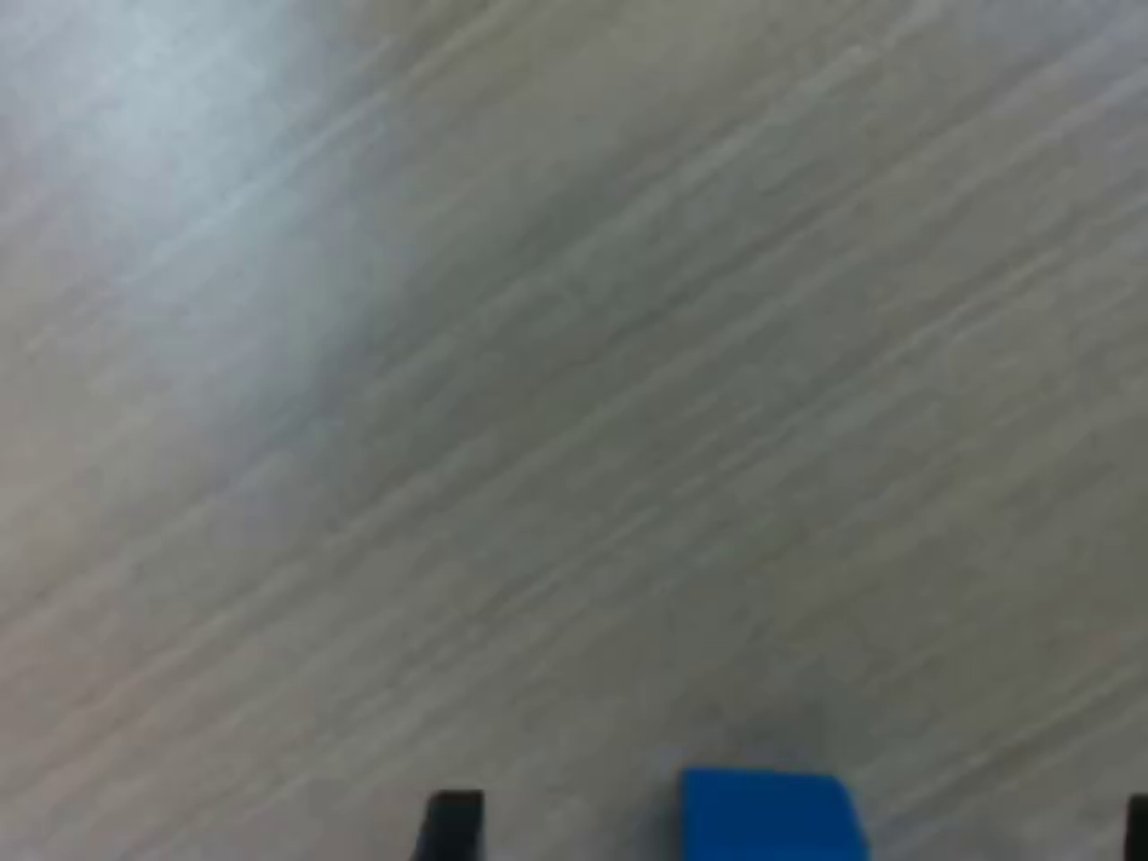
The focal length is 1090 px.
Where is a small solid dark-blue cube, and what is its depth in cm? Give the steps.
Pixel: (739, 815)
Edge pixels: (684, 815), (856, 815)
Apparent span = 856 - 684 = 172 px
Physical span ~ 2.5 cm
Distance = focal length * physical span / apparent span = 1090 * 2.5 / 172 = 15.8 cm
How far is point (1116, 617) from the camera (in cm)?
17.1
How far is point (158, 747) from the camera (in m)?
0.186
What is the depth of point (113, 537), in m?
0.183
